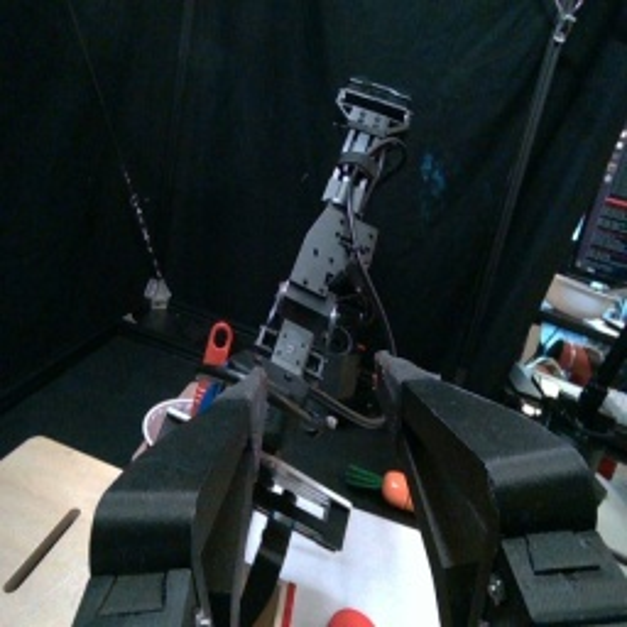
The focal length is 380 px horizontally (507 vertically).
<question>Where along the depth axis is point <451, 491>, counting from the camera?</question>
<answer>11.0 centimetres.</answer>
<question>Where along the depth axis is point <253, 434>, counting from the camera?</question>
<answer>12.3 centimetres.</answer>
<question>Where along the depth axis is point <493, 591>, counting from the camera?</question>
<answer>7.5 centimetres.</answer>
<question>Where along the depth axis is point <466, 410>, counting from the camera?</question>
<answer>9.5 centimetres.</answer>
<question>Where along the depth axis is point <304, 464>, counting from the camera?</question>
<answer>53.6 centimetres.</answer>
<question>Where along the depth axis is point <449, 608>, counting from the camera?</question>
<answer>9.9 centimetres.</answer>
